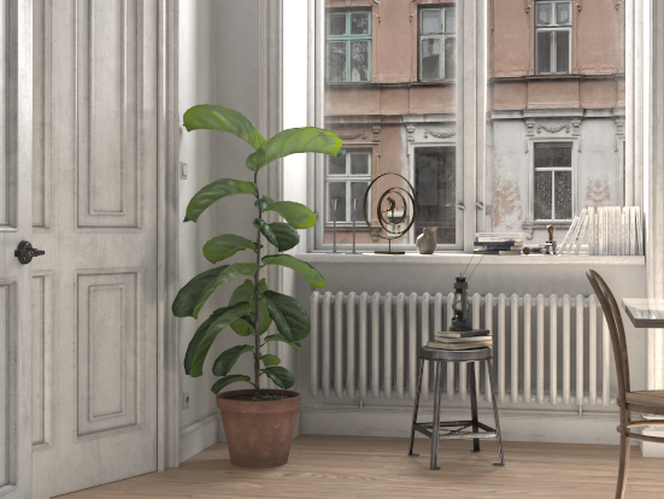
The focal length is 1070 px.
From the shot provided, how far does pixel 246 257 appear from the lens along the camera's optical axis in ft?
17.8

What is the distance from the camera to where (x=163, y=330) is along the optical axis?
15.7 feet

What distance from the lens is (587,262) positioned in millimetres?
5240

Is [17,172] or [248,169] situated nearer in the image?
[17,172]

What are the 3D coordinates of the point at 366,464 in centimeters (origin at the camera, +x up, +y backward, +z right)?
(-98, -487, 16)

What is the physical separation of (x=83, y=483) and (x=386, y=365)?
1.62 metres

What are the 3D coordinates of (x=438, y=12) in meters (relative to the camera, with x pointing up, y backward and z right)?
(1.27, -5.70, 0.57)

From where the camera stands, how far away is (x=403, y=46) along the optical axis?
18.8 feet

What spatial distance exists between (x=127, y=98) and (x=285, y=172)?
1028 millimetres

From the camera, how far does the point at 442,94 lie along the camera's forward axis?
570 centimetres

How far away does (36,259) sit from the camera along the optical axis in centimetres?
424

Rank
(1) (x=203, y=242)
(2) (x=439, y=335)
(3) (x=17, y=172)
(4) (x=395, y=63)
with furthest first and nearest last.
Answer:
(4) (x=395, y=63) > (1) (x=203, y=242) > (2) (x=439, y=335) > (3) (x=17, y=172)

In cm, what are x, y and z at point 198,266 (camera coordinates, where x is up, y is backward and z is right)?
(-8, -524, -65)

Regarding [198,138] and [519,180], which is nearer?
[198,138]

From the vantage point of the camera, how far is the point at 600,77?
5507mm

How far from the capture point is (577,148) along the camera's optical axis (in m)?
5.54

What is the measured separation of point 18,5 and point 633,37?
126 inches

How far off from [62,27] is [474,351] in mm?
2237

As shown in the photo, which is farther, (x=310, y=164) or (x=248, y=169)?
(x=310, y=164)

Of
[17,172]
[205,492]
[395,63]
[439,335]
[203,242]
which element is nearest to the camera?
[17,172]

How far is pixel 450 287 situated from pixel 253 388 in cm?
112

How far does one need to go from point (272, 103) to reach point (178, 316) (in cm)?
129

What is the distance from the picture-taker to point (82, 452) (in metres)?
4.44
